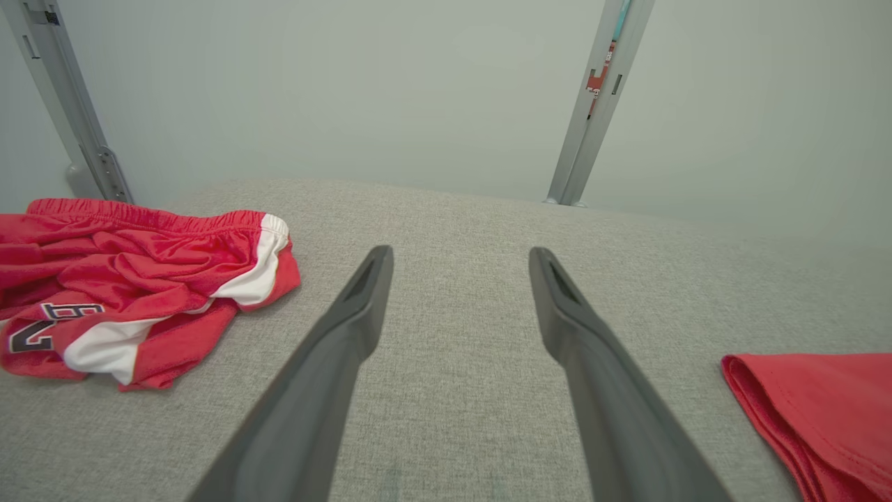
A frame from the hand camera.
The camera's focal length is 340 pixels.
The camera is 7.3 in above the table.
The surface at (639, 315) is 0.0 in above the table.
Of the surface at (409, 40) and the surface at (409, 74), the surface at (409, 74) is lower.
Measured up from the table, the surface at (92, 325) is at 1.3 in.
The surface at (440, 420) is 0.0 in above the table.
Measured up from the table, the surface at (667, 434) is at 5.1 in.
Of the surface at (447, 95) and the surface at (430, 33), the surface at (447, 95) is lower.
